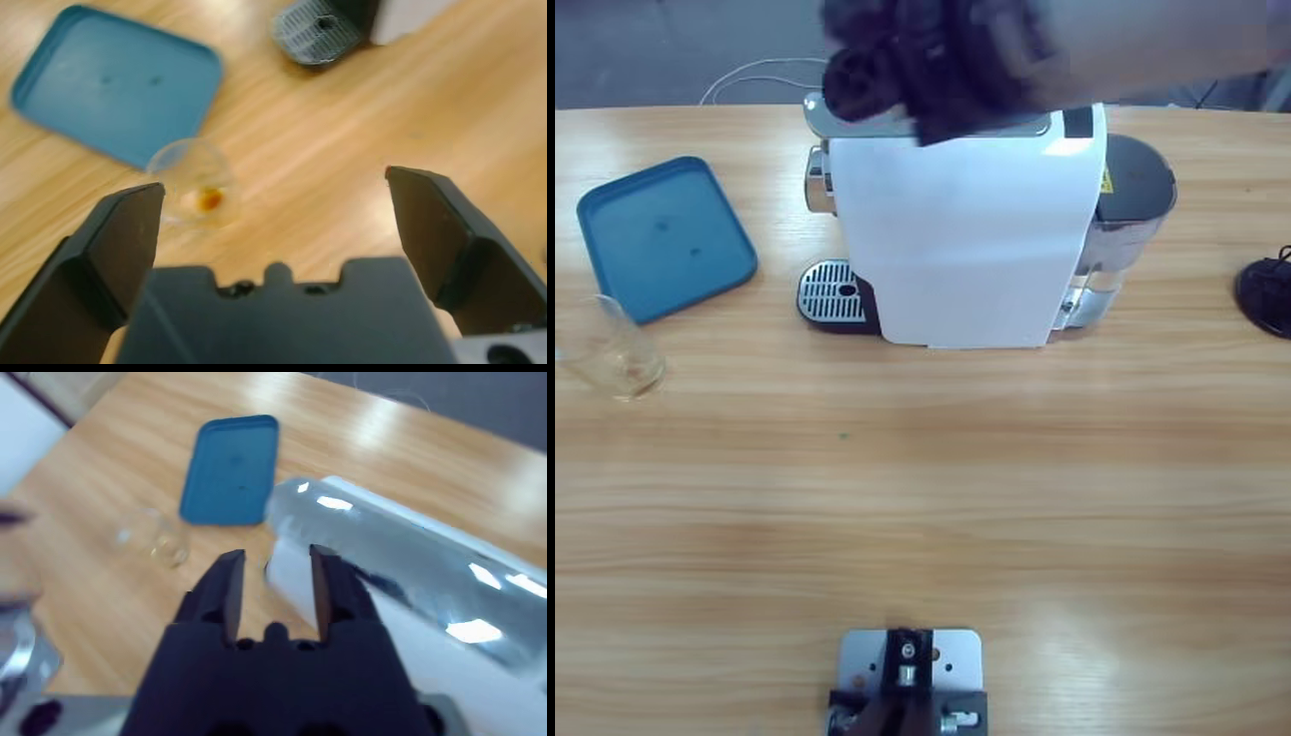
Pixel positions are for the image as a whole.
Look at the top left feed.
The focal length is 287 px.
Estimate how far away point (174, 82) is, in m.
0.34
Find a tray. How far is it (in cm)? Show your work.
Position in the image: (116, 83)
Endpoints: (89, 147), (143, 25)
Size in the image = sqrt((143 - 89)^2 + (147 - 25)^2) = 133 px
Actual size ≈ 16.9 cm
Distance from the camera = focal length * actual size / size in the image = 287 * 16.9 / 133 = 36.5 cm
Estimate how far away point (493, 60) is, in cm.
33.0
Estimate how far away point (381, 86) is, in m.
0.33
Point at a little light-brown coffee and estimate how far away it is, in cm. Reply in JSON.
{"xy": [209, 198], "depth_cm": 31.6}
